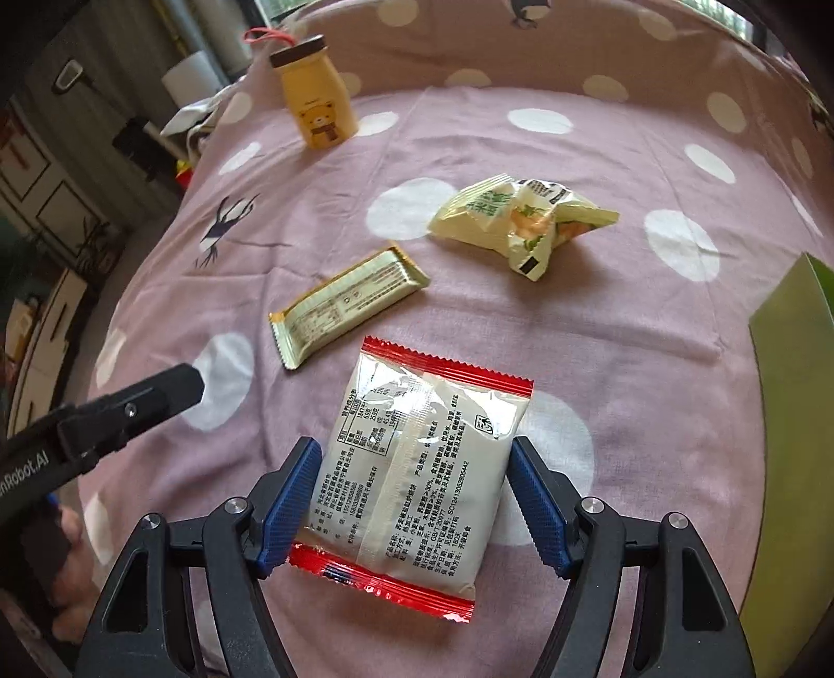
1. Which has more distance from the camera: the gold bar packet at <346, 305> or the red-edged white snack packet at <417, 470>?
the gold bar packet
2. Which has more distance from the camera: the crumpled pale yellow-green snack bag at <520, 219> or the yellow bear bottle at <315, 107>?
the yellow bear bottle
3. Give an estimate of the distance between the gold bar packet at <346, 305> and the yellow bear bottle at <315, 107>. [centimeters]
25.7 centimeters
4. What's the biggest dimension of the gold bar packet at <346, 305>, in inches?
3.7 inches
